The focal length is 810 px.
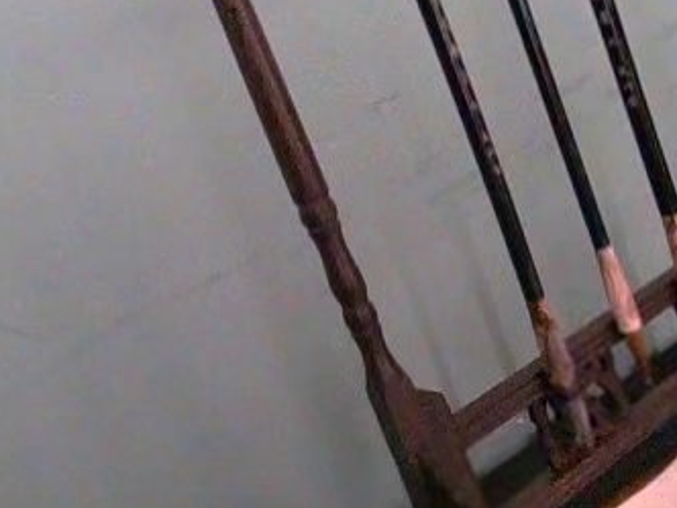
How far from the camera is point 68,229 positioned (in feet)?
1.162

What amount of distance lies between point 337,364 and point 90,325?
0.129m

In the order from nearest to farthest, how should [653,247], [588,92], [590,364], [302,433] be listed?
[590,364] < [302,433] < [588,92] < [653,247]

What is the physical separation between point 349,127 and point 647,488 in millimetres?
211

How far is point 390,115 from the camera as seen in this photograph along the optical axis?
0.413 m

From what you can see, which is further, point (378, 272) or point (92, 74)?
point (378, 272)

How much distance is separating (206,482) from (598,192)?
0.897ft

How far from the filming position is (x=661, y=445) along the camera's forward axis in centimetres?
33.3

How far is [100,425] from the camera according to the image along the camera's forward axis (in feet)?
1.227

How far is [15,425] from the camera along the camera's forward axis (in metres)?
0.358

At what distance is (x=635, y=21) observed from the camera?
47.0cm

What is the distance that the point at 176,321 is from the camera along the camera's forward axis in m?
0.381

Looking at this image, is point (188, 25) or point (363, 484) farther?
point (363, 484)

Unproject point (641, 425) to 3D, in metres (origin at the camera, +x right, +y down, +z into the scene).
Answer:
(0.116, 0.066, 0.314)

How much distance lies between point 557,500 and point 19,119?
267 mm

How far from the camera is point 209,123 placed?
374mm

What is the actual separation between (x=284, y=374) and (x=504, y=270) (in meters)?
0.140

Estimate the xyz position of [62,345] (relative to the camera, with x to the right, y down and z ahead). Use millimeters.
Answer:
(-127, 42, 361)

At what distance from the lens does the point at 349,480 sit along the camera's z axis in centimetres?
43.4

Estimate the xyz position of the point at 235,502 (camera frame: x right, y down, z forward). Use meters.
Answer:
(-0.053, 0.127, 0.408)

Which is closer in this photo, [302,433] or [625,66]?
[625,66]

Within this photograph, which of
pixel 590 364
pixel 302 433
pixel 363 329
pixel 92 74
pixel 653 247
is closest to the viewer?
pixel 363 329

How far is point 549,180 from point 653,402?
172 millimetres
